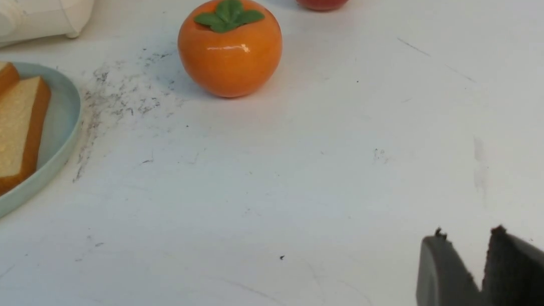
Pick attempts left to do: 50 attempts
(1) Let me know the depth of the plate near (60, 135).
Solution: 35.1 cm from the camera.
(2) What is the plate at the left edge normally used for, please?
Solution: Holding or serving food.
(3) How much larger is the depth of the spot at (323, 55) than that of the spot at (191, 128)?
Solution: Something like 6.5 cm.
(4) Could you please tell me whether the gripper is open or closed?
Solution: The gripper looks open, with a gap between its two dark fingertips.
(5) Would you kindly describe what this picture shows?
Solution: A scuffed white surface holds an orange fruit with green leaves on top, a pale blue-green plate with bread slices, part of a red object and part of a white object, with dark gripper fingers at the lower right.
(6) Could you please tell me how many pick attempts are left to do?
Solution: 50 attempts
(7) Check whether the distance from the camera to the spot at (323, 163) is below 10 cm. Write 1 for yes and 0 for no.
Solution: 0
